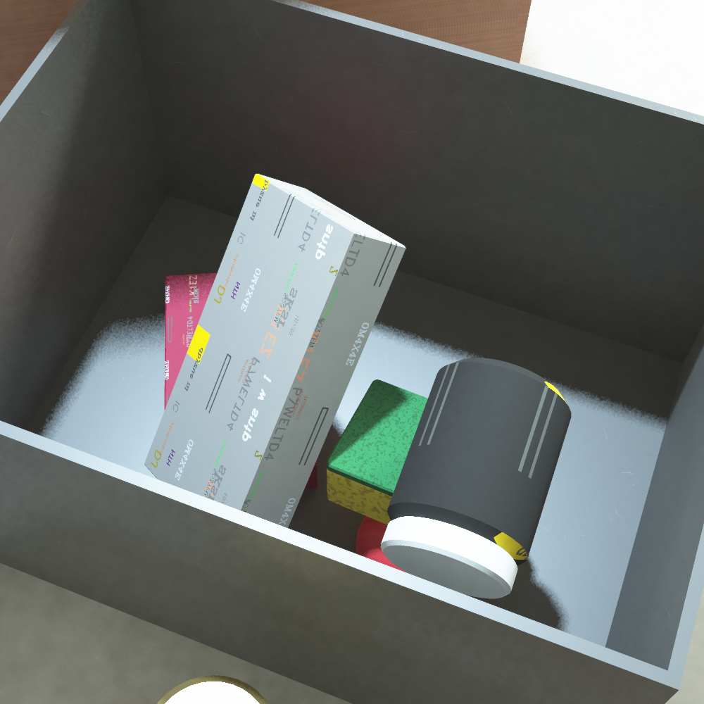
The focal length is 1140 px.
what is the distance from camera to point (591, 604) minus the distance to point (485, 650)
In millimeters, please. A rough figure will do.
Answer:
193
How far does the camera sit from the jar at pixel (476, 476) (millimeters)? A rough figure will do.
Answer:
535
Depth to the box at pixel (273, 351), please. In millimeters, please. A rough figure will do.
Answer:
589
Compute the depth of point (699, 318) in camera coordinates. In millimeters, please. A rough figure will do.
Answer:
728
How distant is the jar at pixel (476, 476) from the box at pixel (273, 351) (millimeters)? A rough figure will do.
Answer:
128
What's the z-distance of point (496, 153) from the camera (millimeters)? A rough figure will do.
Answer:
672
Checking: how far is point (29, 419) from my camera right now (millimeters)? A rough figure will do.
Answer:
739
